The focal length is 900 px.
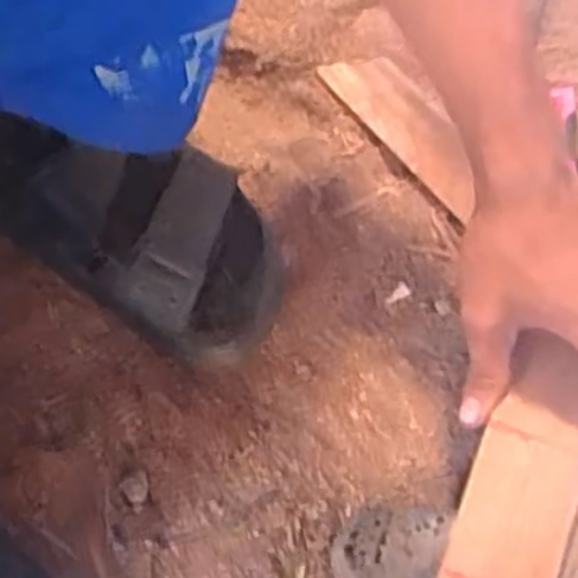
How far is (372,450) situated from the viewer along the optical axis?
50.9 centimetres

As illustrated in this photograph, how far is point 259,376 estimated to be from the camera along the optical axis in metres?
0.518

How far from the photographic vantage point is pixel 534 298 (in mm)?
425

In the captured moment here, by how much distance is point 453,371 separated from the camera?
533 mm

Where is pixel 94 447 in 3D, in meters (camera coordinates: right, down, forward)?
(-0.109, 0.089, 0.487)

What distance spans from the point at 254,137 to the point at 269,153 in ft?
0.054

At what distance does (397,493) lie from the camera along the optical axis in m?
0.499

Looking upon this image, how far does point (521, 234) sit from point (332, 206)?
16.8 cm

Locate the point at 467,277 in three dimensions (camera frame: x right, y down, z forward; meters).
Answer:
(0.086, -0.004, 0.441)

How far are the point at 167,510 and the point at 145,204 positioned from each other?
0.169 metres

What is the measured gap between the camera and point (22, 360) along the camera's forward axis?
0.506 metres

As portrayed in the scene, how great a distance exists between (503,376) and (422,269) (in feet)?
0.397

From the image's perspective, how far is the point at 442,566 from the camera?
0.430 meters

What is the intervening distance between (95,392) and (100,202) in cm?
10.7

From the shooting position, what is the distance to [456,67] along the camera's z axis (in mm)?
410

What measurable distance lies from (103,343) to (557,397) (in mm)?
250

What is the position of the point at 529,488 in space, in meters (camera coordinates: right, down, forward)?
(0.120, 0.100, 0.444)

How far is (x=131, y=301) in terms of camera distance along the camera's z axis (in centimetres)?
48.9
